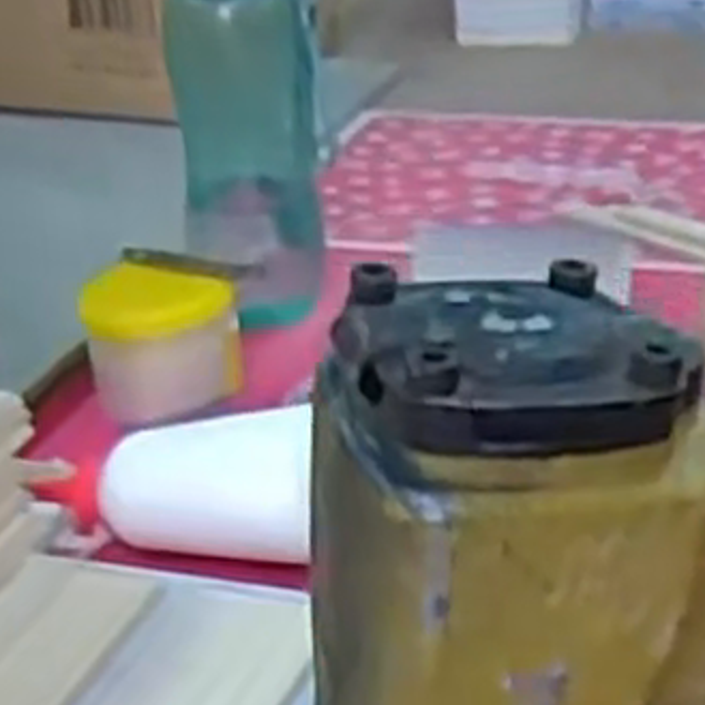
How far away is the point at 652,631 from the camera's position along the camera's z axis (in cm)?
25.1

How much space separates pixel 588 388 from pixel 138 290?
0.57m

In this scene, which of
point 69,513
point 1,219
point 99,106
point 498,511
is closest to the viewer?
point 498,511

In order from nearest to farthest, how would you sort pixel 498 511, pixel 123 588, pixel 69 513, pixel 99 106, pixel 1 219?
pixel 498 511 < pixel 123 588 < pixel 69 513 < pixel 1 219 < pixel 99 106

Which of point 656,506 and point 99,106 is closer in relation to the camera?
point 656,506

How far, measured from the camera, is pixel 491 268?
92.4 cm

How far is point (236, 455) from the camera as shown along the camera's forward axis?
67.4 cm

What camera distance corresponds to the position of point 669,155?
1.10 meters

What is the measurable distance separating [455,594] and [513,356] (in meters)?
0.04

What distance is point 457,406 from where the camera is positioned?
23.4 centimetres

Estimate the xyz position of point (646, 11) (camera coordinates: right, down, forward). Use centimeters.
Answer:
(27.0, -31.4, 144.0)

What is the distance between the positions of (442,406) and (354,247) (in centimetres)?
77.4

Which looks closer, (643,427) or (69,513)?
(643,427)

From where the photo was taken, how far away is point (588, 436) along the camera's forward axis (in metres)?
0.24

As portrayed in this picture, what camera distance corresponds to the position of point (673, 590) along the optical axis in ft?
0.81

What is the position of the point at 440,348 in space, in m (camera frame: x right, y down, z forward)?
(0.013, -0.001, 0.242)

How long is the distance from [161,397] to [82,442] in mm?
49

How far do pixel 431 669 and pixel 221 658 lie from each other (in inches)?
13.01

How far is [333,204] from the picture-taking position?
1.08 meters

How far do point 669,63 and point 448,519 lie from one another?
1291 mm

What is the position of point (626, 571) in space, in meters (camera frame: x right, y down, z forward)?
(0.043, 0.034, 0.245)

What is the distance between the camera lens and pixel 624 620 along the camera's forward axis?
25.0cm

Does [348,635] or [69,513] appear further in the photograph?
[69,513]
